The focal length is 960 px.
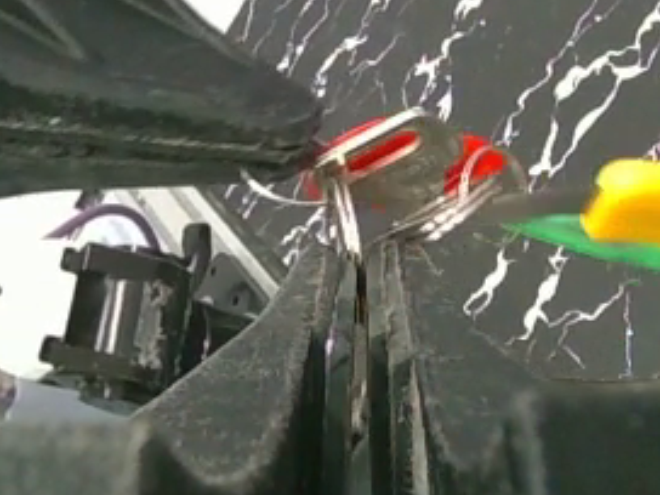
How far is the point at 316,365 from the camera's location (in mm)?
97

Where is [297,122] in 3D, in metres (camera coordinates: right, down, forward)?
(-0.005, -0.019, 0.145)

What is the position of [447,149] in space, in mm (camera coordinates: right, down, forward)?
(20, -17, 161)

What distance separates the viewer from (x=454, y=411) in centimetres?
8.0

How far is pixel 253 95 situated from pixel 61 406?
39.9 centimetres

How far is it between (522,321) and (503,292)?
0.021 metres

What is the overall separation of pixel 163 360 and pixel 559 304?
0.667 ft

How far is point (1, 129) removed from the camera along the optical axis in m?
0.137

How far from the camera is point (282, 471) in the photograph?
0.217ft

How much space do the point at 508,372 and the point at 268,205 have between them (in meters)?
0.573

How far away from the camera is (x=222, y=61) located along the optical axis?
0.497ft

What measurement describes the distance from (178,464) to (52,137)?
0.343 ft

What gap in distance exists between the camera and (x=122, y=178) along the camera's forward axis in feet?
0.481

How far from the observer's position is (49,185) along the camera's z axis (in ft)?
0.474

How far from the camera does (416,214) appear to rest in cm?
15.2

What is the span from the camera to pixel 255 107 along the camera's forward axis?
0.143m

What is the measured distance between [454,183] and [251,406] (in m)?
0.086

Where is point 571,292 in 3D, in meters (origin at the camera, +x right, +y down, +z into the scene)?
(0.115, 0.021, 0.453)
